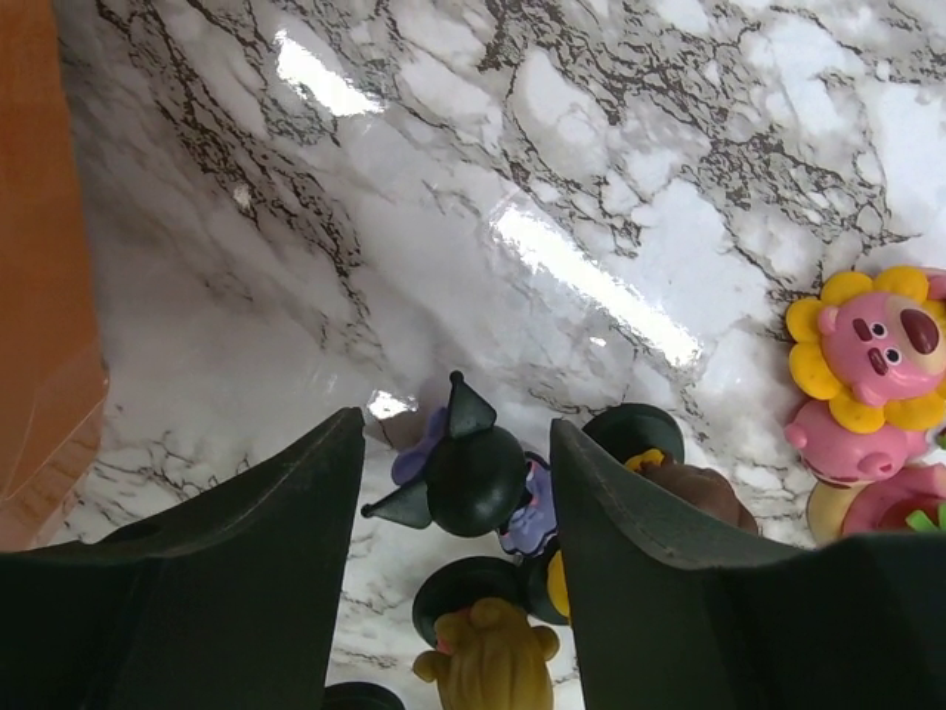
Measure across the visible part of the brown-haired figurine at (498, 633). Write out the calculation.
Real size ≈ 5.1 cm
Opposite edges: (420, 633), (555, 633)
Apparent size = 555 - 420 = 135 px
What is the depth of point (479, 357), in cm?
19.2
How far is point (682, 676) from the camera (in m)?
0.062
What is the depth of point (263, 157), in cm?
16.1
